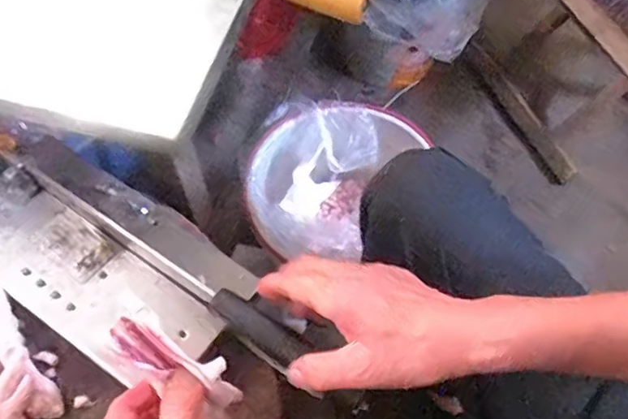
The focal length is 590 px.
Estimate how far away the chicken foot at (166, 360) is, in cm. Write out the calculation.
Edges: (110, 339), (242, 398)
Physical span ≈ 9.0 cm
Span in pixels = √((242 − 110)² + (398 − 339)²) = 145 px
Distance from the camera = focal length × physical span / span in pixels = 590 × 9.0 / 145 = 36.6 cm
